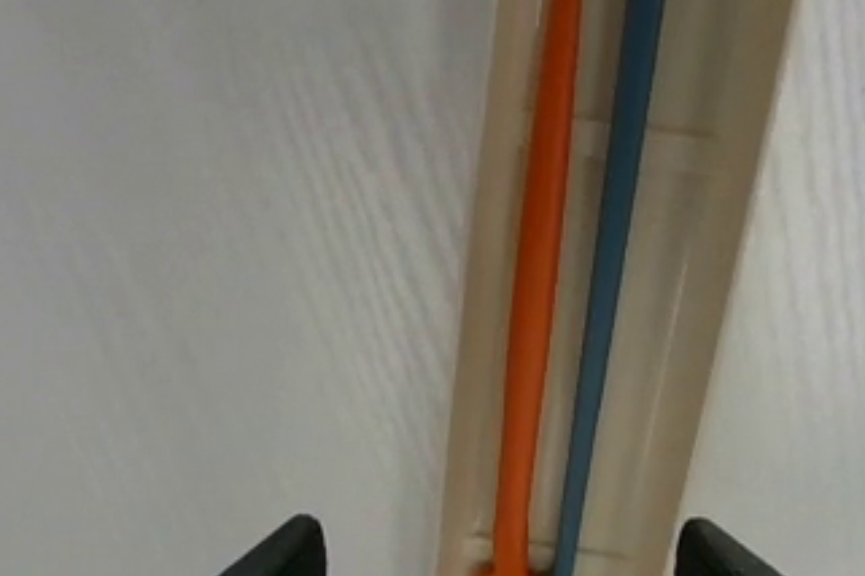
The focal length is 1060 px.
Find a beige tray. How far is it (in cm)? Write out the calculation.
Pixel: (720, 173)
Endpoints: (465, 294), (722, 322)
Size in pixels = √((722 - 465)² + (322 - 294)²) = 259 px
Physical size ≈ 5.2 cm
Depth = focal length × physical size / size in pixels = 1060 × 5.2 / 259 = 21.3 cm
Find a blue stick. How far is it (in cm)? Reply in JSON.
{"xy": [613, 227], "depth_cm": 20.2}
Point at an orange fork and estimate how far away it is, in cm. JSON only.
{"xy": [524, 418], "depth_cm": 21.8}
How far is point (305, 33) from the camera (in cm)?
19.5
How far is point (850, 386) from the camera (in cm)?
21.6
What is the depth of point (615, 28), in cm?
18.8
